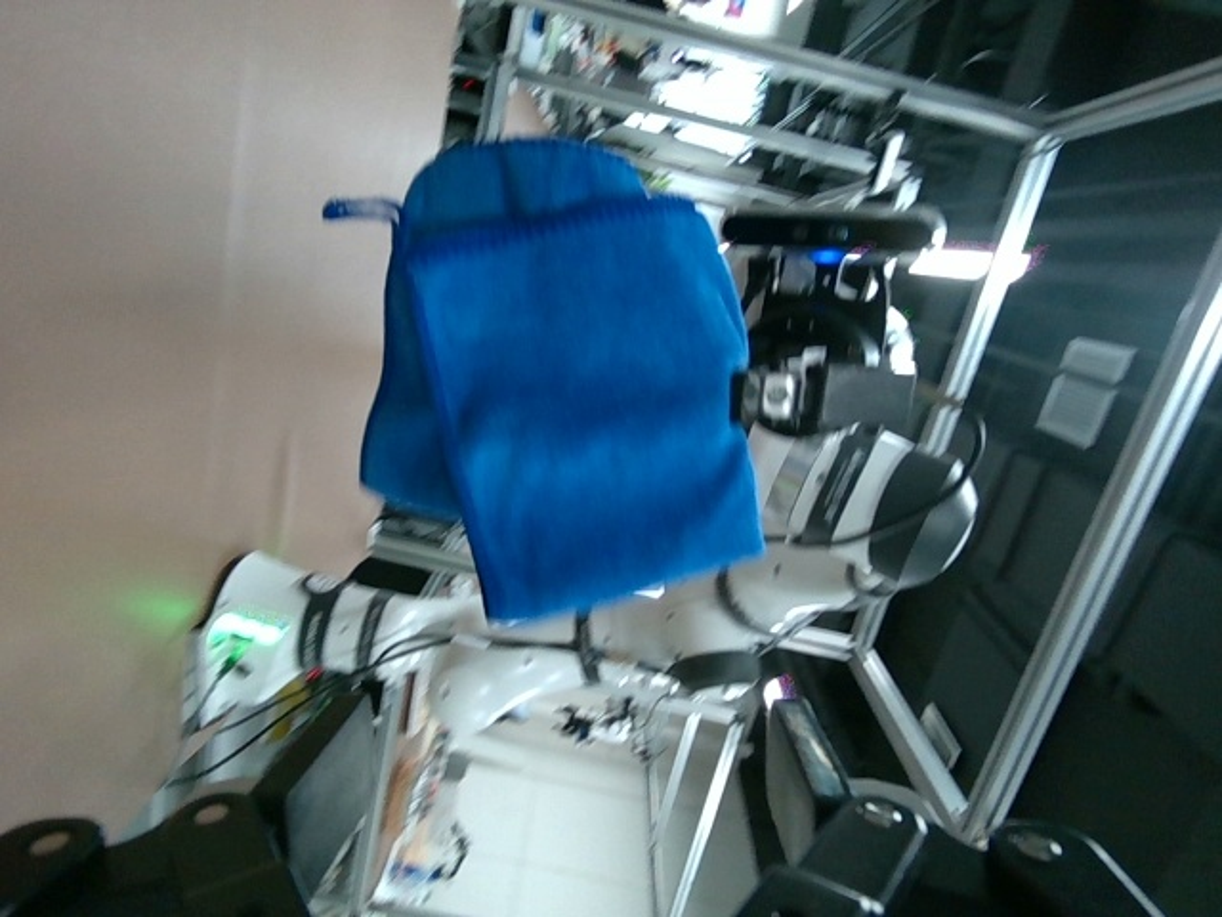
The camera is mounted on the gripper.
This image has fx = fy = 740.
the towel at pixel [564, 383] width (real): 13.3 cm
